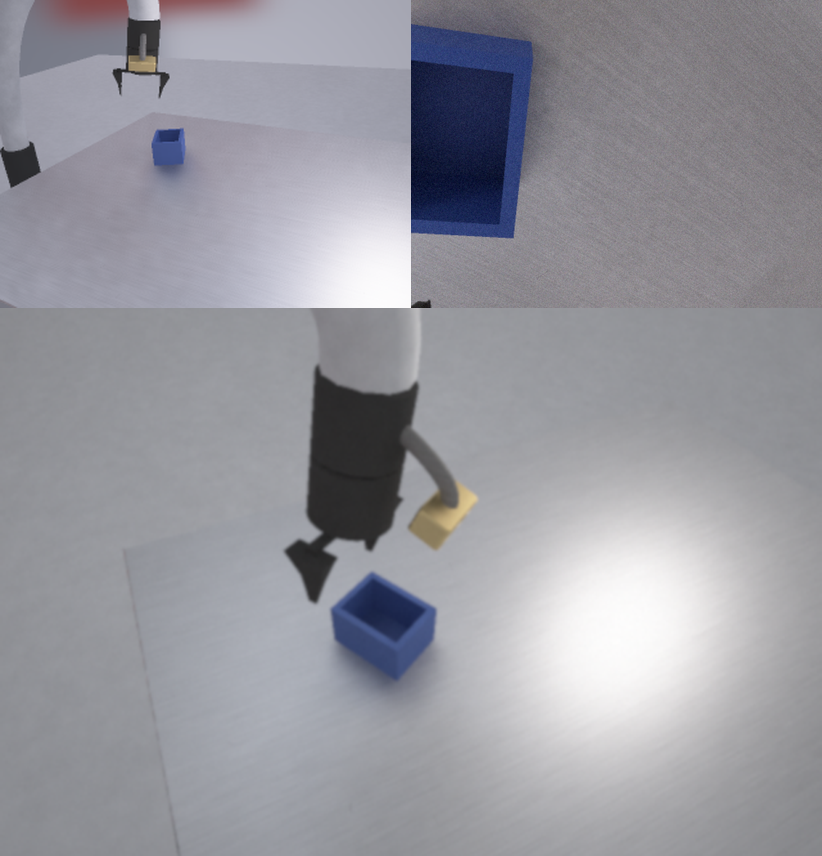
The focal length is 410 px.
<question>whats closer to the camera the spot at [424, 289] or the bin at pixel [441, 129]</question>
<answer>the bin at pixel [441, 129]</answer>
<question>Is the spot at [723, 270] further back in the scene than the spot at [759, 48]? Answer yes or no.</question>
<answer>yes</answer>
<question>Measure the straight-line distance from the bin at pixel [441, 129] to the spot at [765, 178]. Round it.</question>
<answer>23 cm</answer>
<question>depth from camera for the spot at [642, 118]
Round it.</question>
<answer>27 cm</answer>
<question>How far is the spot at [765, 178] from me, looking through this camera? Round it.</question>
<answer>31 cm</answer>
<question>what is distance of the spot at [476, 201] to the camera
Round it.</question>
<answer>23 cm</answer>
